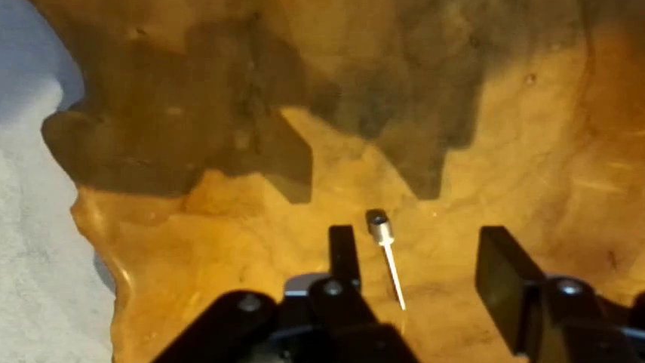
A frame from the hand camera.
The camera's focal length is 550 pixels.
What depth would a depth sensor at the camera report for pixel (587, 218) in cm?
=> 19.2 cm
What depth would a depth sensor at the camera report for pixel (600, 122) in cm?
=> 17.9 cm
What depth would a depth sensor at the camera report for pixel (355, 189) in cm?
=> 19.5 cm
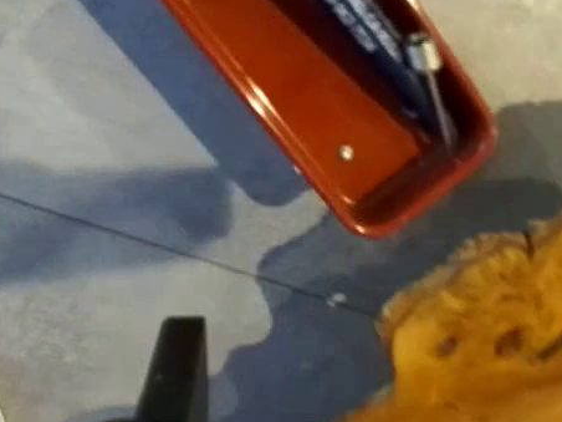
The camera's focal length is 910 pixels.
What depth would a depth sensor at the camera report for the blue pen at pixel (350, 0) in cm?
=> 22.4 cm
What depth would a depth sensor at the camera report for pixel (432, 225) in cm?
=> 29.5 cm
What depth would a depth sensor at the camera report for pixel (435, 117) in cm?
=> 24.6 cm
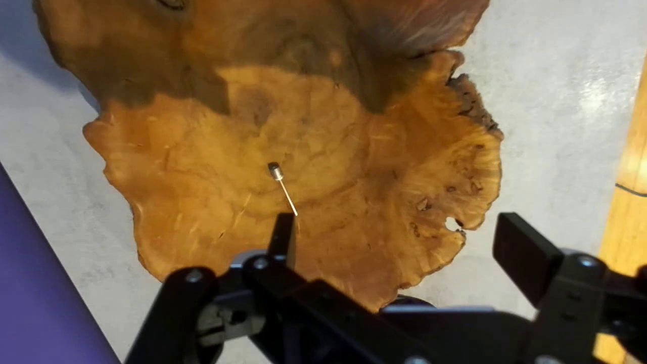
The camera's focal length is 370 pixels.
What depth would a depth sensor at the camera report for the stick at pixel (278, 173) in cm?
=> 25.2 cm
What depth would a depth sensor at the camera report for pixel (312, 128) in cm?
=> 24.5 cm
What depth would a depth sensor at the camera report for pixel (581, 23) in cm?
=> 23.9 cm
